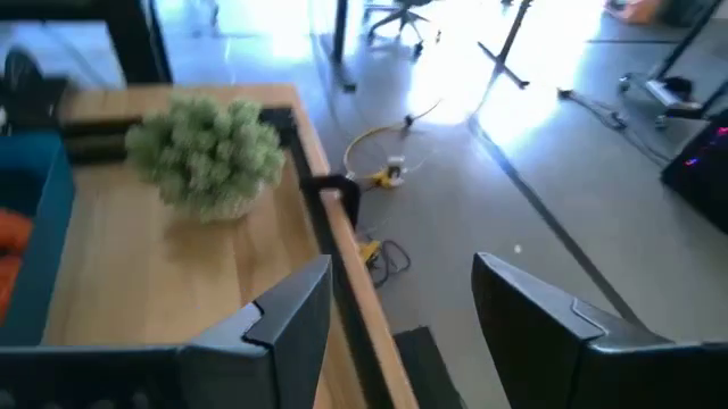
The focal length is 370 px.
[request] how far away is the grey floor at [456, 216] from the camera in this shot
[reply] 177 cm.
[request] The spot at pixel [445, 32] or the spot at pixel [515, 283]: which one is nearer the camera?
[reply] The spot at pixel [515, 283].
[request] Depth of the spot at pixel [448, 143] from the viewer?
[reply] 216 cm.
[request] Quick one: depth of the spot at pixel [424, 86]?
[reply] 259 cm.
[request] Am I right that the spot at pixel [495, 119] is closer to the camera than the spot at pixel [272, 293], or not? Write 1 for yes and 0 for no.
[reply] 0
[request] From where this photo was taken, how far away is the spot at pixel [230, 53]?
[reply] 244 cm.
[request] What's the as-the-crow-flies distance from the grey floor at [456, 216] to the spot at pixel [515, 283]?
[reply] 173 cm.
